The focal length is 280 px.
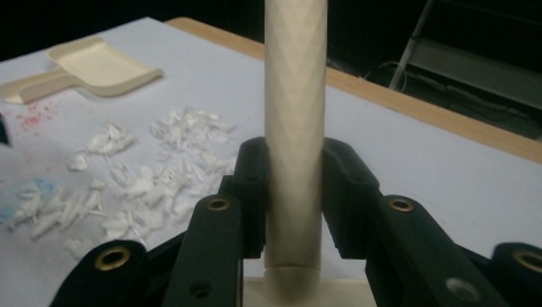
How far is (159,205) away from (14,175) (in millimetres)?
158

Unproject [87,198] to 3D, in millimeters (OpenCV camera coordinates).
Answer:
(-177, 44, 267)

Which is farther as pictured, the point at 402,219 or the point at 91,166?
the point at 91,166

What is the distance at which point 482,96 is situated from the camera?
1.408 metres

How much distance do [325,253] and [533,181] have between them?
0.288m

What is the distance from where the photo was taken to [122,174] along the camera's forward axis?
0.957ft

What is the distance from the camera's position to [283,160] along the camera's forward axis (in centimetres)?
9.5

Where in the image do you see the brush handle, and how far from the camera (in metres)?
(294, 96), 0.093 metres

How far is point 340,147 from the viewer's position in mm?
97

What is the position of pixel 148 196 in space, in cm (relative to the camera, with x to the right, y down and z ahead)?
(-12.1, 4.3, 27.5)

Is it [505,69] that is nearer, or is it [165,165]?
[165,165]

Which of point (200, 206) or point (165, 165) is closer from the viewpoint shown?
point (200, 206)

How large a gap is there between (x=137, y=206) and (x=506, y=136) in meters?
0.511

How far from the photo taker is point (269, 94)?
9.7 centimetres

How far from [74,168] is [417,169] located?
0.388m

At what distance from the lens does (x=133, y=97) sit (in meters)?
0.396

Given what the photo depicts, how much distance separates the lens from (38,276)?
217 millimetres

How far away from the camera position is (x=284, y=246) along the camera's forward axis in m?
0.096
